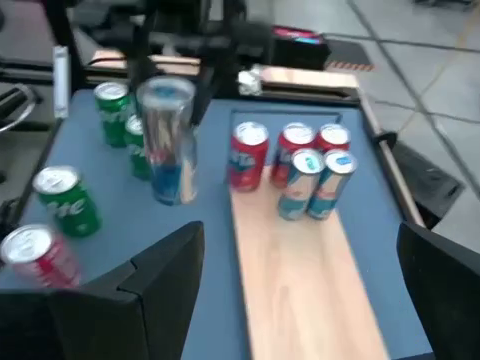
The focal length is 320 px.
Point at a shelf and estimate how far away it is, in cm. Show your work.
Position in the image: (291, 270)
Edges: (241, 274), (354, 259)
Span in pixels = √((354 - 241)² + (274 - 259)²) = 114 px
Physical span ≈ 19.6 cm
Distance from the camera = focal length · physical span / span in pixels = 320 · 19.6 / 114 = 55.0 cm
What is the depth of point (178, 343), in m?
0.085
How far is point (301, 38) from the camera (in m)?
2.154
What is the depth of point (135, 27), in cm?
29.9
